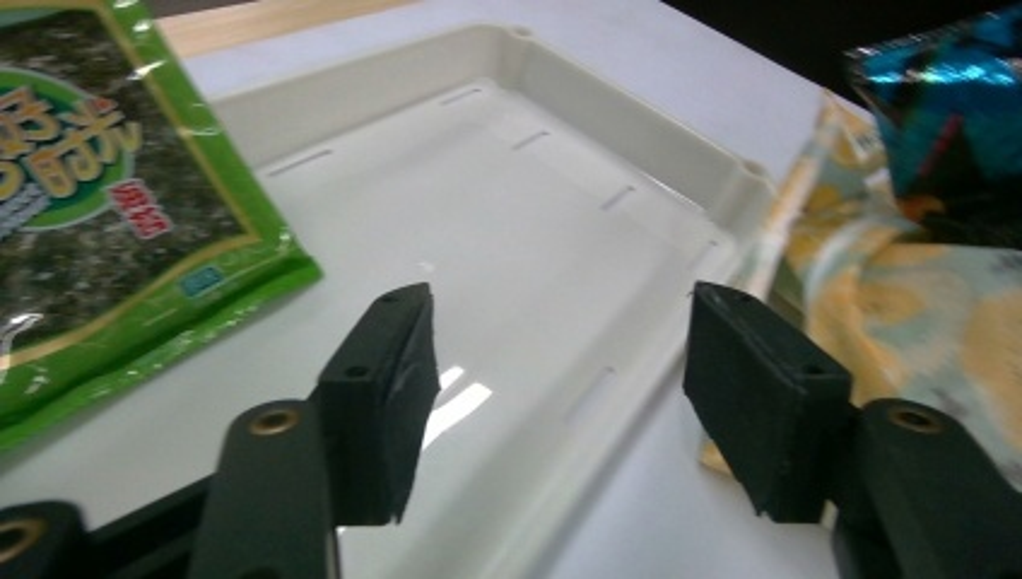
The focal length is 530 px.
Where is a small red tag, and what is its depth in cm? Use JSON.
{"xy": [136, 211], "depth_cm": 17.4}
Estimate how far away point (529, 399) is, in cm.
19.9
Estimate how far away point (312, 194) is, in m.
0.240
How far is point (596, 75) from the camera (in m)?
0.307
